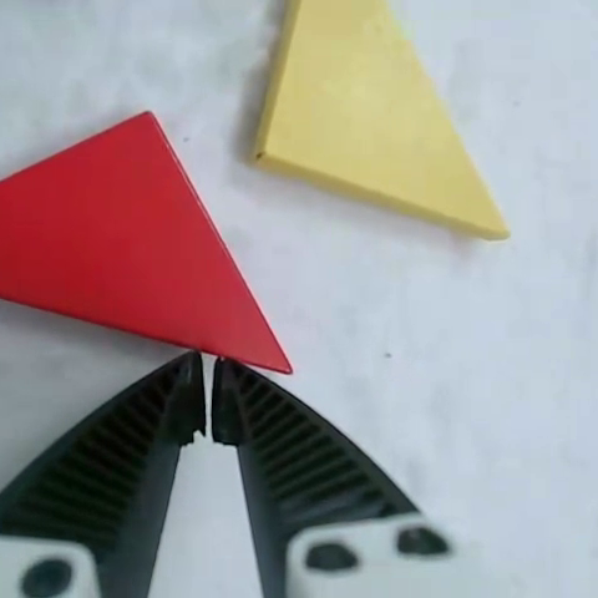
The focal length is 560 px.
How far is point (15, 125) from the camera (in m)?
0.131
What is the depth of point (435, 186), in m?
0.142
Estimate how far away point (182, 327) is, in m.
0.129
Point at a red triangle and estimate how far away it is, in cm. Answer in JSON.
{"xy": [89, 256], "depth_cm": 12.4}
